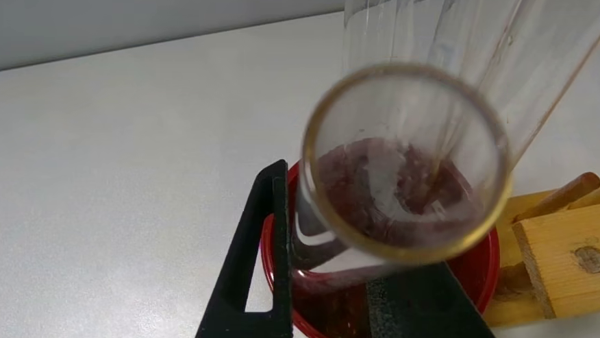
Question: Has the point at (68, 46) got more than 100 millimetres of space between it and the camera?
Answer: yes

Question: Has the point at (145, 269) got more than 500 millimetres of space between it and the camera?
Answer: no

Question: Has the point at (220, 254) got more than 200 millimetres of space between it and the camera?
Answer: yes

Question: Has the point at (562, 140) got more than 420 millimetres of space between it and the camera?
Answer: no

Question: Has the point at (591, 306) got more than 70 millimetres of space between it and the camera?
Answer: yes

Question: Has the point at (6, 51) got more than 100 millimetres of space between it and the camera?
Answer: yes

